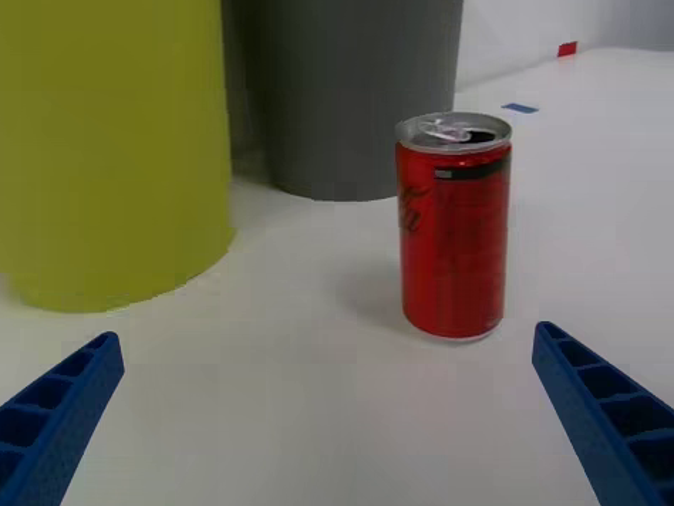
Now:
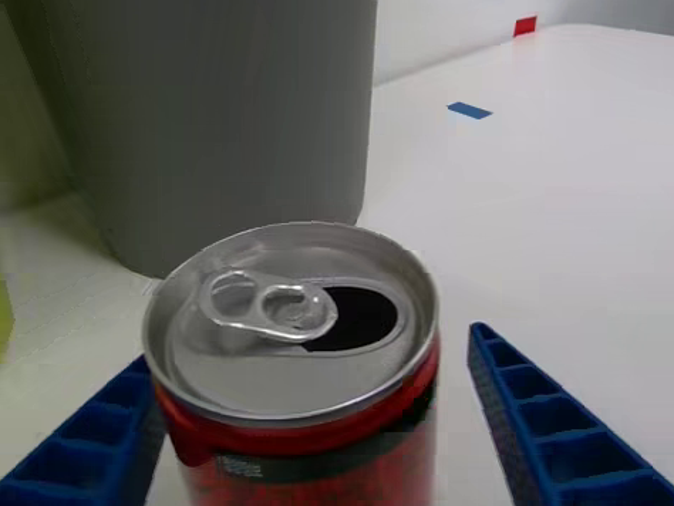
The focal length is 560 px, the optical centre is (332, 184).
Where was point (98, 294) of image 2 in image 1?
[282, 203]
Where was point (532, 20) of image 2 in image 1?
[573, 45]
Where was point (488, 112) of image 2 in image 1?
[536, 108]
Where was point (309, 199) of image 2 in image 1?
hidden
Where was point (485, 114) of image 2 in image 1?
[534, 109]
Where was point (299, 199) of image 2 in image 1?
hidden
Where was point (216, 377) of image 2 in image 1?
[431, 143]
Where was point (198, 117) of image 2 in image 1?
[360, 86]
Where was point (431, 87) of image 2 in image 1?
[492, 92]
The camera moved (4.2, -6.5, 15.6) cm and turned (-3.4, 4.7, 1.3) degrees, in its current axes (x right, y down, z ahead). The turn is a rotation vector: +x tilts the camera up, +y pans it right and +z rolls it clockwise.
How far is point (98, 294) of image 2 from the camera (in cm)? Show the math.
Match in image 1: (282, 203)
Lens distortion: small
Without the rotation = (282, 203) rotated by (3.4, -4.7, -1.3) degrees = (235, 171)
Parallax in x = 235 - 98 = 137 px
Pixels from centre = 235 - 332 = -97 px
Depth = (focal length * move right - pixels from centre * move ahead) / parallax = (560 * 4.2 - (-97) * 15.6) / 137 = (2352 - (-1513.2)) / 137 = 3865.2 / 137 = 28.2 cm
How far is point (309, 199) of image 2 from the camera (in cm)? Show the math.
Match in image 1: hidden, so can't triangulate
Estimated depth ≈ 27.7 cm
